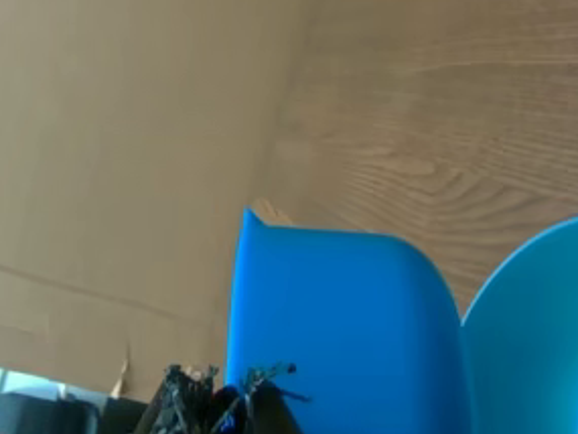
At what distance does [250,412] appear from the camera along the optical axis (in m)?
0.079

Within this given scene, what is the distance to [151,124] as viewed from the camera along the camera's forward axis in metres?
0.999

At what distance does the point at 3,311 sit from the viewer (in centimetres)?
104.8

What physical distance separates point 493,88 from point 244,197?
60.0 centimetres

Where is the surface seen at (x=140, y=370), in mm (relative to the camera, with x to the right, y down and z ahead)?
(-254, 259, 1125)

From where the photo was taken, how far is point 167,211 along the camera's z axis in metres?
1.046

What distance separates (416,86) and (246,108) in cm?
44.5

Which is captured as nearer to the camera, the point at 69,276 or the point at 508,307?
the point at 508,307

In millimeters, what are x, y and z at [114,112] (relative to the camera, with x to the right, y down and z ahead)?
(-267, -160, 980)

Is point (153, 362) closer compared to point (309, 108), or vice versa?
point (309, 108)

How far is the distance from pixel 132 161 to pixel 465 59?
0.598 m

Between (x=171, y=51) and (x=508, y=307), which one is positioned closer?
(x=508, y=307)

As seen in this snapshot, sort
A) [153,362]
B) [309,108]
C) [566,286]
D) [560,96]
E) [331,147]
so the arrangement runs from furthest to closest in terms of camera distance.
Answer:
1. [153,362]
2. [309,108]
3. [331,147]
4. [560,96]
5. [566,286]

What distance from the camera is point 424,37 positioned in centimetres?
64.0

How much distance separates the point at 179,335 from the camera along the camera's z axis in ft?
3.651

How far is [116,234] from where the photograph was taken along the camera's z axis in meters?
1.042

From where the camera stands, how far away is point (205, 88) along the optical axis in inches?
39.40

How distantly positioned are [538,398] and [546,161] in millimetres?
181

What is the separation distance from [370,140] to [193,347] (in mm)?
586

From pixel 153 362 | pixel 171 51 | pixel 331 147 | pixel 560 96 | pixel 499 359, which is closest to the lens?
pixel 499 359

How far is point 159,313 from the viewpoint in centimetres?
109.6

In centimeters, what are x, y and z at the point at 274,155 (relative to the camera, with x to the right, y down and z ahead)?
(-2.2, -9.1, 95.7)

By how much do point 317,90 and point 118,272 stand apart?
45.1cm
